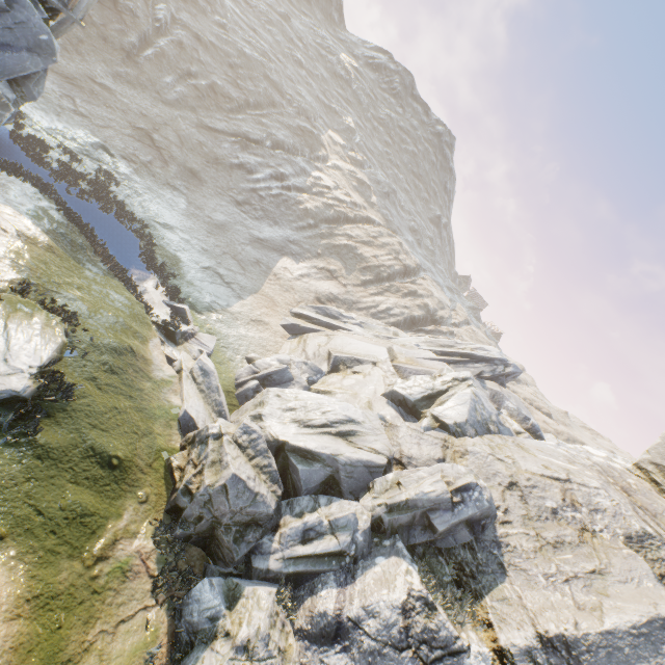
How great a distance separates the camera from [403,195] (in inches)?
2963

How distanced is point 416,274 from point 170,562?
4648 centimetres

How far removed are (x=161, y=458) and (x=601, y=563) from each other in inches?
556

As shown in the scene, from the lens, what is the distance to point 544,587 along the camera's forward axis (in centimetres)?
973

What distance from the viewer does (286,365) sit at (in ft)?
59.8

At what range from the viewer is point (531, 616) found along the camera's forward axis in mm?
8945

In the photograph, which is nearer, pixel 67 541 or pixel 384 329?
pixel 67 541

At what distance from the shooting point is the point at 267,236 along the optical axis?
30859mm

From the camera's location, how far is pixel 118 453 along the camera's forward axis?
9.06 m

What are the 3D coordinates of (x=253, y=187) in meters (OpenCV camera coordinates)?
(-7.82, -14.26, 32.72)

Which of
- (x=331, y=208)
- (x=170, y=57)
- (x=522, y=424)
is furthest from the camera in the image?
(x=331, y=208)

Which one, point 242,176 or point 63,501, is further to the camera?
point 242,176

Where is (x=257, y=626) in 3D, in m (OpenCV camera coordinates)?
(-1.72, 6.68, 7.57)

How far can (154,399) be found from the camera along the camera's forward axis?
11680 millimetres

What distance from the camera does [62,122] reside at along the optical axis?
65.9 ft

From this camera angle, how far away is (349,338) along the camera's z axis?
80.1ft

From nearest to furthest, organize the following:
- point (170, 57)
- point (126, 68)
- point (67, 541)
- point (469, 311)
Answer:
1. point (67, 541)
2. point (126, 68)
3. point (170, 57)
4. point (469, 311)

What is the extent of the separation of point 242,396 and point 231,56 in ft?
144

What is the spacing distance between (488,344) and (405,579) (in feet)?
147

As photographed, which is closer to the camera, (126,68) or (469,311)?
(126,68)

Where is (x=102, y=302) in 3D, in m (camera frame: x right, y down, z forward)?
(-8.64, -1.11, 12.48)

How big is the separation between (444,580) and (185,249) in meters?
22.1

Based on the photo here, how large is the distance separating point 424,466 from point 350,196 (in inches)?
1662
